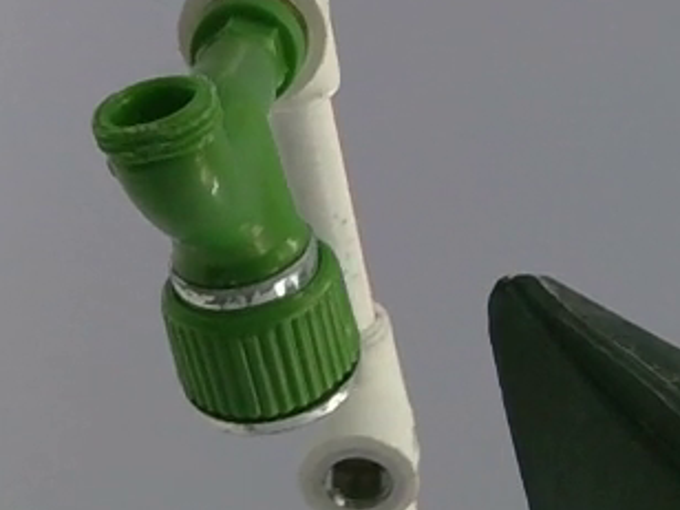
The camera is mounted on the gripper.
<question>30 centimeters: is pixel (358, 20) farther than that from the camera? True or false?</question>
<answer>true</answer>
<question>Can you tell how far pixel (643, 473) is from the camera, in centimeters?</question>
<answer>Estimated at 9.6 centimeters.</answer>
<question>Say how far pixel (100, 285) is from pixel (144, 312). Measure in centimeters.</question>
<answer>Around 3.9 centimeters.</answer>
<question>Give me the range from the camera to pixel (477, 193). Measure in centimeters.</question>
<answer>Looks like 68.6 centimeters.</answer>
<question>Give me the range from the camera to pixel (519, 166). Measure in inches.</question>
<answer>Maybe 26.9 inches.</answer>
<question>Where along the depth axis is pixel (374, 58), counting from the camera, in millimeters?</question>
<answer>678 millimeters.</answer>
